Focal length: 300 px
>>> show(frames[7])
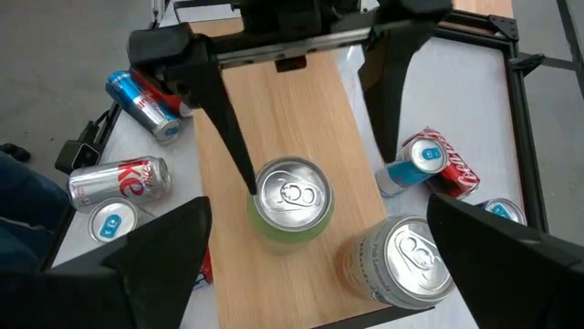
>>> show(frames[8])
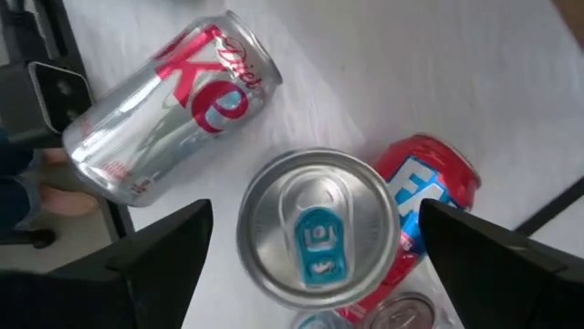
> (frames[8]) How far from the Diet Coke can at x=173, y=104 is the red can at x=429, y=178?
approximately 14 centimetres
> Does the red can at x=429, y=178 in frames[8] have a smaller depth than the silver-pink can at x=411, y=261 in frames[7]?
yep
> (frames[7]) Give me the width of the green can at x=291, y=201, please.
approximately 6 centimetres
